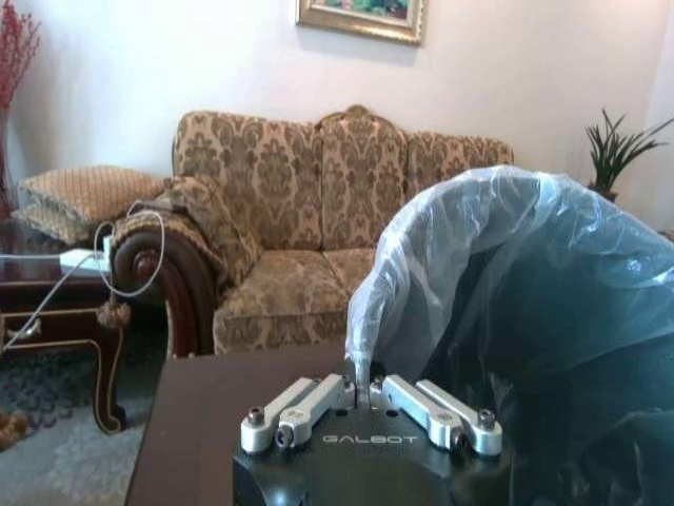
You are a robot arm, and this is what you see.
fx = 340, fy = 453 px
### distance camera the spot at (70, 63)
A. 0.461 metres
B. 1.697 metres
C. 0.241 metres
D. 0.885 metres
B.

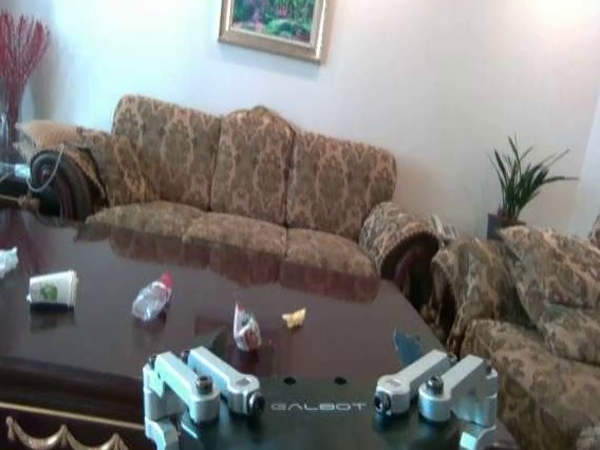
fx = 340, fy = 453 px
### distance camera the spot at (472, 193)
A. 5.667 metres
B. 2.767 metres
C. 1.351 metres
B.

